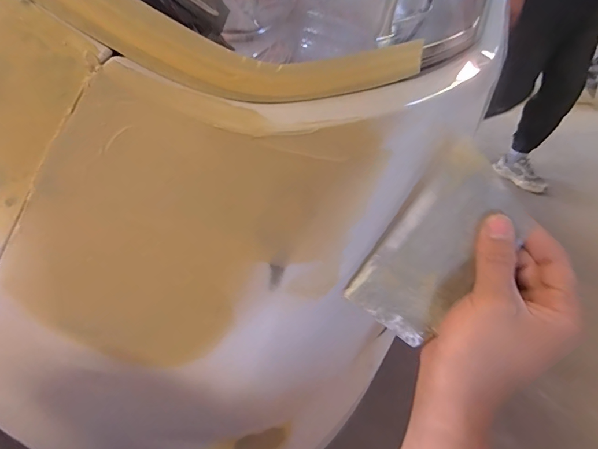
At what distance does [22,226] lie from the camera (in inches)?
8.96

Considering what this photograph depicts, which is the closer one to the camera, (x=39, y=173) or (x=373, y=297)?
(x=39, y=173)

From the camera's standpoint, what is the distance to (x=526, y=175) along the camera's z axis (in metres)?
1.915

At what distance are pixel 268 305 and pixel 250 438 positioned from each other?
19.6cm

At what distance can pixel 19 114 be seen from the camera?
0.624 feet

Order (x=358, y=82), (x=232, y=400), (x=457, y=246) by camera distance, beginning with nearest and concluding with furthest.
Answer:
(x=358, y=82), (x=457, y=246), (x=232, y=400)

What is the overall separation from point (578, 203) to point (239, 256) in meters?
2.031

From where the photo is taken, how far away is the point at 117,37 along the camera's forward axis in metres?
0.176

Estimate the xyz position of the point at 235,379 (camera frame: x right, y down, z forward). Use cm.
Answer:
(-5.3, 12.8, 32.8)

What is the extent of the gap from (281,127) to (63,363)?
262 millimetres

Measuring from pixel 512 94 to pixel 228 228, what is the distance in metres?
1.946

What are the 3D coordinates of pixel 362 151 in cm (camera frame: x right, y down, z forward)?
(3.8, -4.3, 23.5)

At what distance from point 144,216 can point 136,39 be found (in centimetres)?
9.2

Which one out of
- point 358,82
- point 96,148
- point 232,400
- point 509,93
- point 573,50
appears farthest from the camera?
point 509,93

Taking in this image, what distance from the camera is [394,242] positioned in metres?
0.296

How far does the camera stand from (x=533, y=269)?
0.280 m

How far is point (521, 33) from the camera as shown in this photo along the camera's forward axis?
63.01 inches

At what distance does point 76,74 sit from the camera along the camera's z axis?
0.176 meters

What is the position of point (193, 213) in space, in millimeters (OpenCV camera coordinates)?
(-60, -6, 224)

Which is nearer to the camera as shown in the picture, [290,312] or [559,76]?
[290,312]

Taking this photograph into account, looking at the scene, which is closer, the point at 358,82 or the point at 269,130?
the point at 269,130

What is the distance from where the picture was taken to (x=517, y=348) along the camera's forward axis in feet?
0.807

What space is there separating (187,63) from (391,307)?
21.7cm
